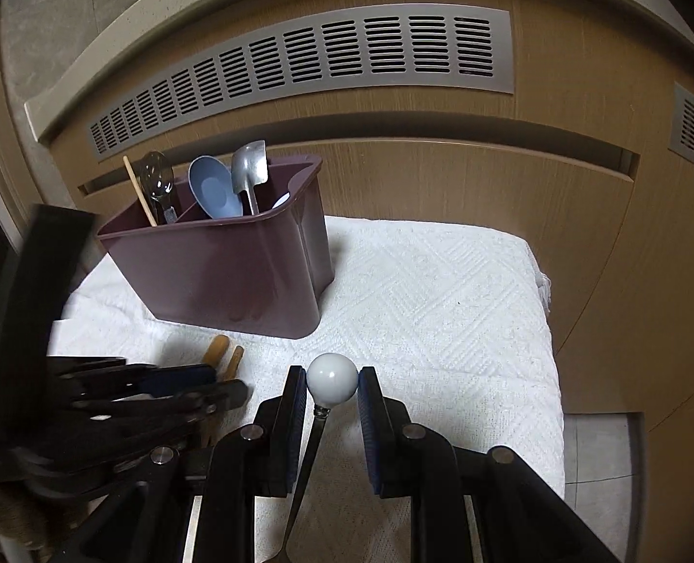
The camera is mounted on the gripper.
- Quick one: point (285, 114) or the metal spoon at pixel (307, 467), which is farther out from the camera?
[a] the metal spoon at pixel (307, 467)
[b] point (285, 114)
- [b] point (285, 114)
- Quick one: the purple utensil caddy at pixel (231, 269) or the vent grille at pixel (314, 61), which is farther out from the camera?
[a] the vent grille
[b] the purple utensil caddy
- [a] the vent grille
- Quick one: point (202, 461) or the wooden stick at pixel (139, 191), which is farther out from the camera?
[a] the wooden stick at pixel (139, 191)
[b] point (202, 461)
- [a] the wooden stick at pixel (139, 191)
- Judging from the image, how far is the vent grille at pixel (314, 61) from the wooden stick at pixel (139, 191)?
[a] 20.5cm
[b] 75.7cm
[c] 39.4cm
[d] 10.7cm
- [a] 20.5cm
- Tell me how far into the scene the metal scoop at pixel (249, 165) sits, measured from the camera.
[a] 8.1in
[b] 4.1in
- [a] 8.1in
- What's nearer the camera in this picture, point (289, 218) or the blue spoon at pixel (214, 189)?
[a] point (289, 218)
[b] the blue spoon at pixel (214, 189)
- [a] point (289, 218)
